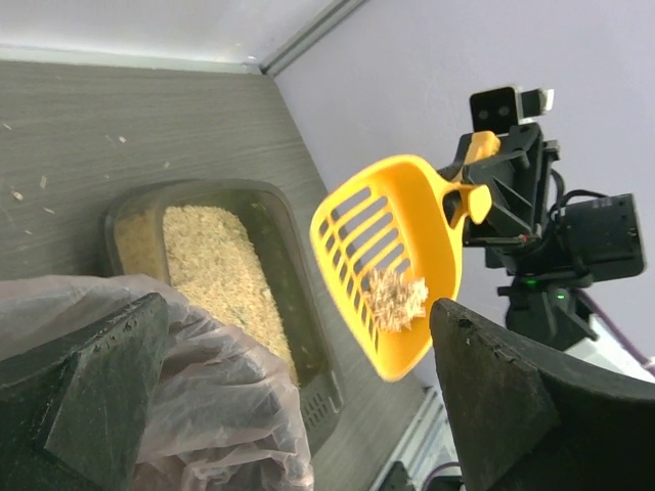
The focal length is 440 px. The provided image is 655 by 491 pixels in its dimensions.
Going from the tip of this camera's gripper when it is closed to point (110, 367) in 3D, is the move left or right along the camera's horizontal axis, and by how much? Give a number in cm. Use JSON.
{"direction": "left", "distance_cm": 4.1}

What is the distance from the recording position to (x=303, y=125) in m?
0.889

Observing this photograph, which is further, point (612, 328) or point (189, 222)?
point (189, 222)

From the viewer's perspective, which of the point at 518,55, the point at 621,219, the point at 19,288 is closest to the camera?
the point at 19,288

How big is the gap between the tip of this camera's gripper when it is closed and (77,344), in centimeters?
7.1

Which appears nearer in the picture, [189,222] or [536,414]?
[536,414]

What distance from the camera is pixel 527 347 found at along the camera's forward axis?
0.099 m

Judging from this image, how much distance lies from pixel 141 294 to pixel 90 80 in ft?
1.487

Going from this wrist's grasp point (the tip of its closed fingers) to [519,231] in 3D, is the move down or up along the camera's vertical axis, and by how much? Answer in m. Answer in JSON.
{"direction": "up", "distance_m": 0.029}

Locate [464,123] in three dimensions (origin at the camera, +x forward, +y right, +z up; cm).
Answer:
(74.8, 22.6, 20.3)

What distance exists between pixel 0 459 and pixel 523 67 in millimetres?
776

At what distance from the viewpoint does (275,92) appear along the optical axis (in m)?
0.856

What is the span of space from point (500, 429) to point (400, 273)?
0.166 meters

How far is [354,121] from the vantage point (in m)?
0.837

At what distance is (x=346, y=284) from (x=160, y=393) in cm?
13.2

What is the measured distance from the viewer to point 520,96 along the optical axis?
1.317ft

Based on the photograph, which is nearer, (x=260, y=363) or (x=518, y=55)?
(x=260, y=363)

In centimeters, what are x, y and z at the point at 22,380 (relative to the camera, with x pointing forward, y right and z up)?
(7.3, -5.3, -2.3)

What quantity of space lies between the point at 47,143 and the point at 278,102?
0.470 meters

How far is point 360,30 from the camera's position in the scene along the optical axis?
78.6 centimetres

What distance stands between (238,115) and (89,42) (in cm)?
25.5

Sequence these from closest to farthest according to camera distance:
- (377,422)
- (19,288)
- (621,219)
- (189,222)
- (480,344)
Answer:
(480,344)
(19,288)
(621,219)
(189,222)
(377,422)

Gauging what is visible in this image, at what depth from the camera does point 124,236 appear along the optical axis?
1.399 feet

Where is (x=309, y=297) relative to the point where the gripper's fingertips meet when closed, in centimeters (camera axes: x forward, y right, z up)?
(46.4, -1.5, -5.3)

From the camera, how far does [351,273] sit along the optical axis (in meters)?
0.229

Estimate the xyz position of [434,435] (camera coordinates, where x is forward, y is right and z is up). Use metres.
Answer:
(0.855, 0.204, -0.365)

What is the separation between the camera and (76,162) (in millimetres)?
487
